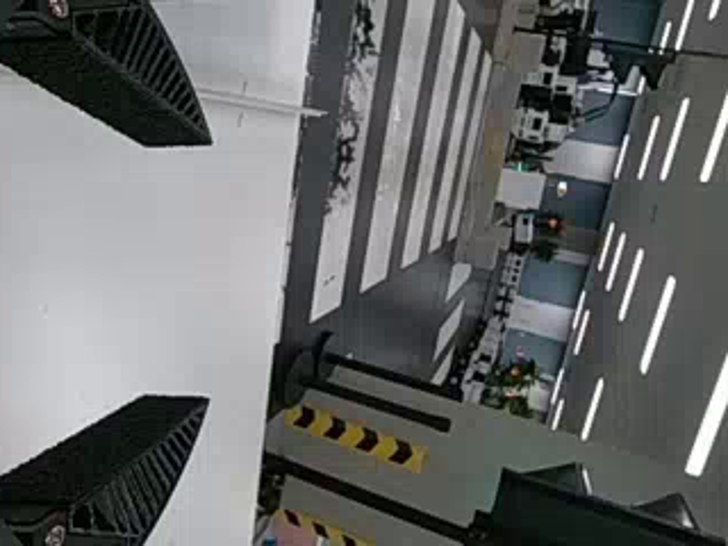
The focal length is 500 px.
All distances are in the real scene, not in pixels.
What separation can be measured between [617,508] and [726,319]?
3.198 metres

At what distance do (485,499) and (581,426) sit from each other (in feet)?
24.452

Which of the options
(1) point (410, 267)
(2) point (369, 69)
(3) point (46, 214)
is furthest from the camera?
(1) point (410, 267)

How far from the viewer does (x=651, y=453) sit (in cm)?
490.2

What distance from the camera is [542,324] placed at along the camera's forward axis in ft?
46.406

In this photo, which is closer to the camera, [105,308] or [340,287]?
[105,308]

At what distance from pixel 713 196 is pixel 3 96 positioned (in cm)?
615.7

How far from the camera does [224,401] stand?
0.694 metres

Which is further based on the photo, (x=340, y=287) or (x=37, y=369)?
(x=340, y=287)

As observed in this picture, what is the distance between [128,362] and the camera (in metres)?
0.508

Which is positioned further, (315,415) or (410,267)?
(410,267)

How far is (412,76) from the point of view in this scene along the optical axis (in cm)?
335.0

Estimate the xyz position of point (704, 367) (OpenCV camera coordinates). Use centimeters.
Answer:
(298.1, 82.9, 417.0)

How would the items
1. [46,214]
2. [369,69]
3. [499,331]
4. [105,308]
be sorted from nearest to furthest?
[46,214] < [105,308] < [369,69] < [499,331]

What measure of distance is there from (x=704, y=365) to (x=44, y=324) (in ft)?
16.514

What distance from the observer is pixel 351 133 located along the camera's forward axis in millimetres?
2672

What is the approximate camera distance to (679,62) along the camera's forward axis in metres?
8.545

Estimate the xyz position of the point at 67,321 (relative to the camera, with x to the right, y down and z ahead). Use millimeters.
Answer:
(-254, 42, 431)

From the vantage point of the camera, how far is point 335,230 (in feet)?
9.204

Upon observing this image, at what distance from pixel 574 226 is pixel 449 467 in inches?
494.99

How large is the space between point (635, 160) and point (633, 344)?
5592mm

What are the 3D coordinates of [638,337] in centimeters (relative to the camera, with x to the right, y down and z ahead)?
(382.9, 90.7, 670.4)

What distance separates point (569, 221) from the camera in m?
13.620
